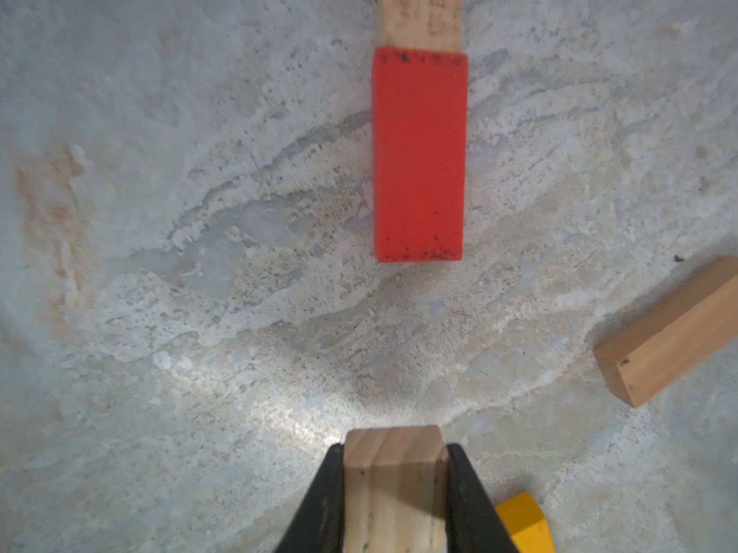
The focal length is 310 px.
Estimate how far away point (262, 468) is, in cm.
12.2
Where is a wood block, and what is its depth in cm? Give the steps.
Pixel: (419, 24)
Edge pixels: (380, 26), (461, 26)
Size in pixels = 461 − 380 = 81 px
Real size ≈ 2.4 cm
Depth = focal length × real size ÷ size in pixels = 310 × 2.4 ÷ 81 = 9.2 cm
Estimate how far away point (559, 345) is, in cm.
13.5
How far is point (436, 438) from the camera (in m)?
0.09
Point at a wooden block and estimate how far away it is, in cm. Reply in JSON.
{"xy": [724, 300], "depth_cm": 12.9}
